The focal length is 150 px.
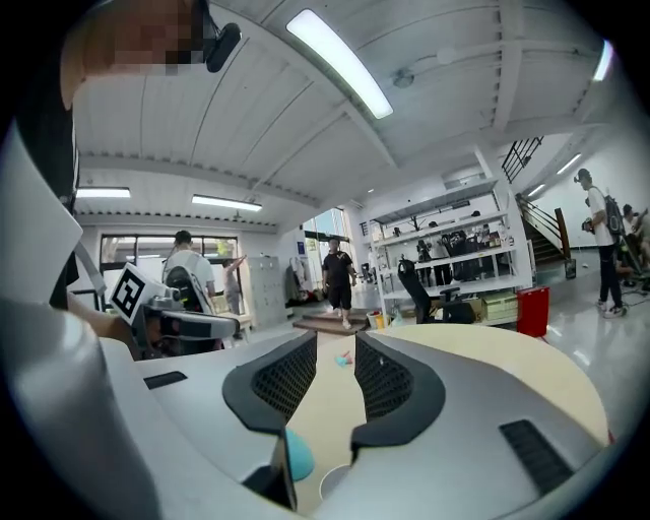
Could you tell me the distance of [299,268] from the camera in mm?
4815

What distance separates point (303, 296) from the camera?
4.788 m

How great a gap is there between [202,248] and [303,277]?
3.013 metres

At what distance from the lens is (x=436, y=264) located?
1.723m

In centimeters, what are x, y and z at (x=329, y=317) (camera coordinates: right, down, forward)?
(-4.5, 126.8, 323.9)

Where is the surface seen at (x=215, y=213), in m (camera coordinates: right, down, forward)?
(-2.756, -1.091, 3.066)

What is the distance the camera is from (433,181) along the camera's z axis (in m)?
5.809

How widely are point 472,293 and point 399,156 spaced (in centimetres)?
241.2

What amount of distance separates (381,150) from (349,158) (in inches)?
22.47

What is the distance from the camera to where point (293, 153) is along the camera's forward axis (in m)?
1.916

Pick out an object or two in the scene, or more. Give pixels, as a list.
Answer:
- teal cup (296,453)

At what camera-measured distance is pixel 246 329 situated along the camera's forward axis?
1.524m

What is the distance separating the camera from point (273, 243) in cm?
462.6

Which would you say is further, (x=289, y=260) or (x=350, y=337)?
(x=289, y=260)

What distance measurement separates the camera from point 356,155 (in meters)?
2.187

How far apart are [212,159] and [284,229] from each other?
2981 millimetres

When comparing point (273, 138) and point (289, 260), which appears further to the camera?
point (289, 260)

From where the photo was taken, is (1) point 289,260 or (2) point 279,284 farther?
(1) point 289,260
